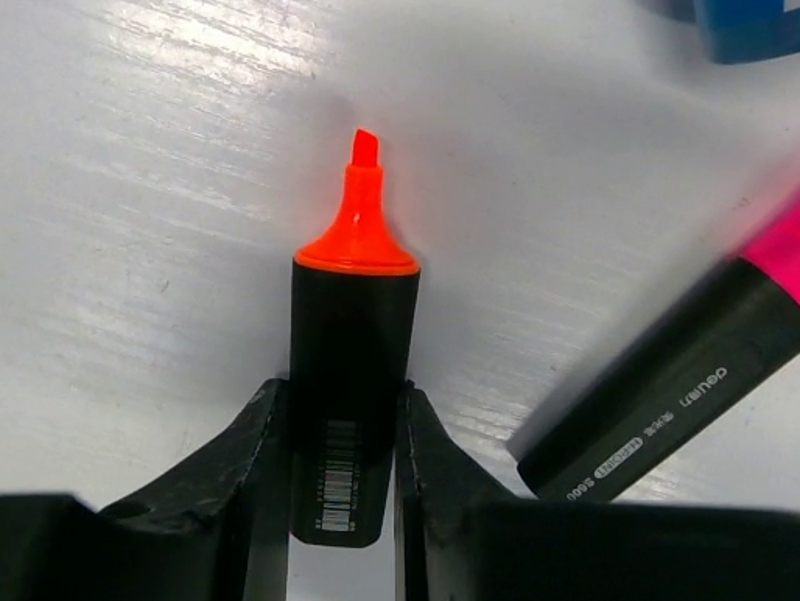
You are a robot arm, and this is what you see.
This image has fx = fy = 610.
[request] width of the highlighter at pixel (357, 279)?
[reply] 0.026 meters
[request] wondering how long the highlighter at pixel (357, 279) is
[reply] 0.096 meters
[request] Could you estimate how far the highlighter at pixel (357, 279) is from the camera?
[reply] 0.125 meters
